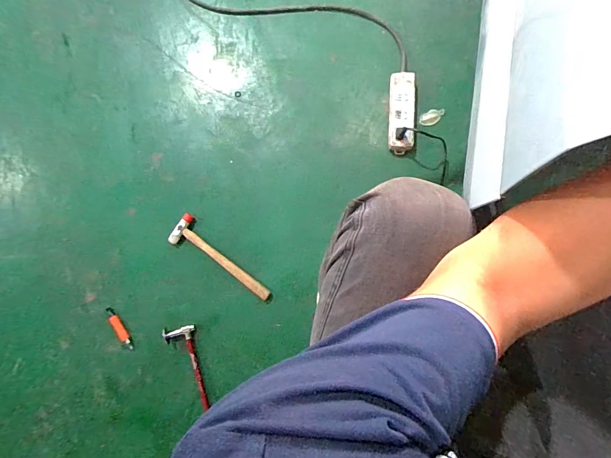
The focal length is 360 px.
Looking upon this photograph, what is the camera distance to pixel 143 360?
32.33 inches

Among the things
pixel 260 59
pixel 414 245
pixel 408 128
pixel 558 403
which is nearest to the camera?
pixel 414 245

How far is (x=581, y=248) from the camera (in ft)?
0.872

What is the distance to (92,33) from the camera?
0.894 meters

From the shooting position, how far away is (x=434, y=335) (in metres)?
0.241

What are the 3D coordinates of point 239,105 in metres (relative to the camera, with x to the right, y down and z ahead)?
(-0.156, -0.292, 0.854)

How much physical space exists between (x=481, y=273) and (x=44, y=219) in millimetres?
1003

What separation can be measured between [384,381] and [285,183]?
0.679 meters

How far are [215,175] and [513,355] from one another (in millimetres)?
677

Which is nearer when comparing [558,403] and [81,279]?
[558,403]

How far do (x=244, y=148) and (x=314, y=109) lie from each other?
0.624 feet

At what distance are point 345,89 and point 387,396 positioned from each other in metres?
0.762

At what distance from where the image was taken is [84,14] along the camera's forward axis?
91.3 cm

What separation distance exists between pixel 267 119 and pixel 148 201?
1.127 feet

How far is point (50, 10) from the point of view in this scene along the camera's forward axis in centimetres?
90.6

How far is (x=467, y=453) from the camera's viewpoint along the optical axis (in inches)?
15.43

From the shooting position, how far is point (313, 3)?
865 mm

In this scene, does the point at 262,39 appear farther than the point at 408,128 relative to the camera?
Yes

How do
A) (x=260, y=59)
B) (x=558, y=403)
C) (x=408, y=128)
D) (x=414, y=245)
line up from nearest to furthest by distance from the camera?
(x=414, y=245)
(x=558, y=403)
(x=408, y=128)
(x=260, y=59)

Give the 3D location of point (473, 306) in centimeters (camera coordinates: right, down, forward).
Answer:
(12.7, 5.8, 27.3)

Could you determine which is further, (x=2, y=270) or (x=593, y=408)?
(x=2, y=270)

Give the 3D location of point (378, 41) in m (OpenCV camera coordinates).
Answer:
(0.169, -0.436, 0.836)

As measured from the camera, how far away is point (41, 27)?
871 mm
